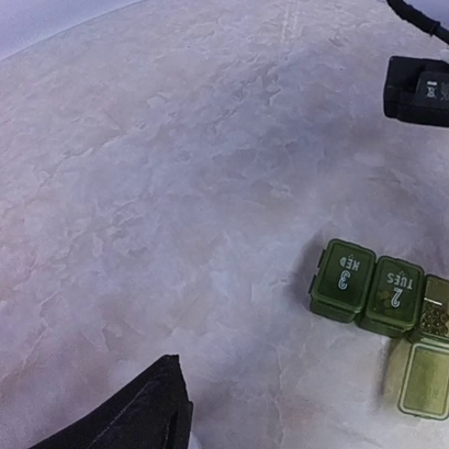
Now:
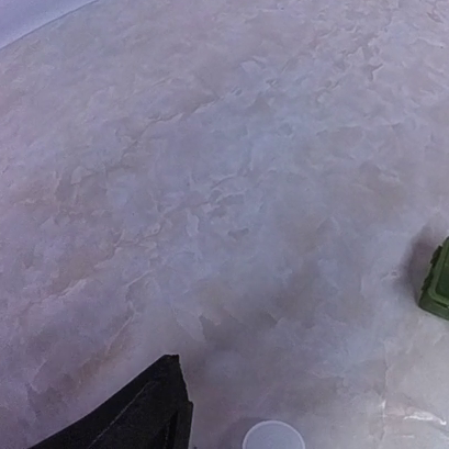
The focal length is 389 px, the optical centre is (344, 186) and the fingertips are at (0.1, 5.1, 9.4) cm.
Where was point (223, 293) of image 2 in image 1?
[123, 307]
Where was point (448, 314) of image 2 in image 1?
[337, 315]
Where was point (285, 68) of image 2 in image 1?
[187, 101]
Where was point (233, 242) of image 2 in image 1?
[132, 260]
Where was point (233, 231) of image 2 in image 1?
[133, 250]
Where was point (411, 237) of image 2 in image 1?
[301, 246]
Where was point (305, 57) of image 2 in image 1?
[206, 89]
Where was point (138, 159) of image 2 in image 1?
[52, 191]
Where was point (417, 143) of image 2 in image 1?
[310, 158]
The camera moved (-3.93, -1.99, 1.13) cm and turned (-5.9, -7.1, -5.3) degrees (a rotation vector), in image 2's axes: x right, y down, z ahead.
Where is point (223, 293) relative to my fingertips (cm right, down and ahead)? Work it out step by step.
Same point in image 1: (123, 307)
Lens distortion: too large to triangulate
Estimated depth ≈ 19.2 cm
Right of the camera ≈ -6.4 cm
Down from the camera ≈ 5.6 cm
Offset = (right, down, depth) - fingertips = (-6.4, 5.6, 19.2) - (0.1, 5.1, 9.4) = (-6.5, 0.5, 9.8) cm
Between the fingers? no
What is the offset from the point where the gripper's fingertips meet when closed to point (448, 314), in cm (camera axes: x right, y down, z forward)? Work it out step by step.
Same point in image 1: (337, 315)
Lens distortion: too large to triangulate
Estimated depth ≈ 19.5 cm
Right of the camera ≈ 5.5 cm
Down from the camera ≈ 6.9 cm
Offset = (right, down, depth) - fingertips = (5.5, 6.9, 19.5) - (0.1, 5.1, 9.4) = (5.4, 1.8, 10.1) cm
Between the fingers? no
